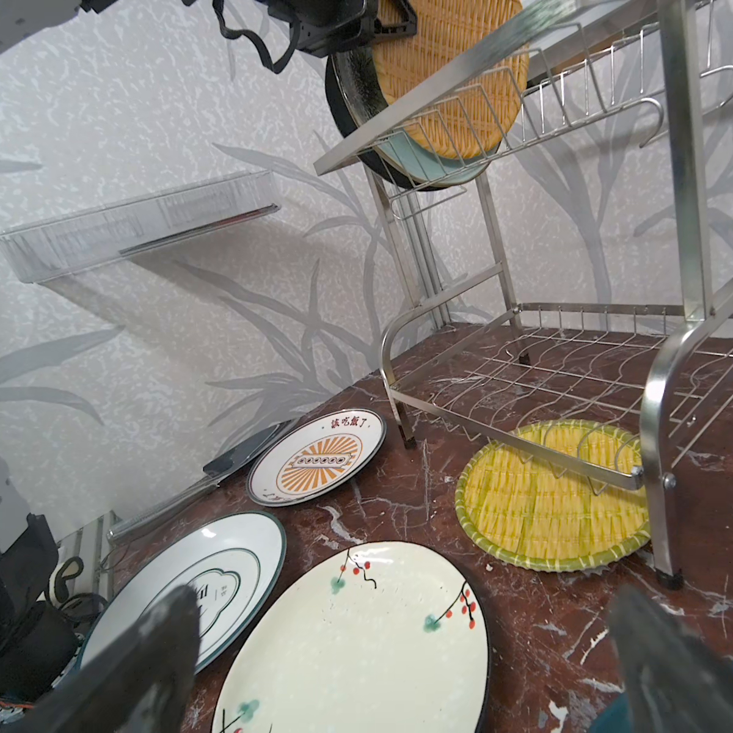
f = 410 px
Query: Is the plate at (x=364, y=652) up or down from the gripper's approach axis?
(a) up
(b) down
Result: b
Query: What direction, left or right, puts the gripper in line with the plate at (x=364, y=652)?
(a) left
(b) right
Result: a
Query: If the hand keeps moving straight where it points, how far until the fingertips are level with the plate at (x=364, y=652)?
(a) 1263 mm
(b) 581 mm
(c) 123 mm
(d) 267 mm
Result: c
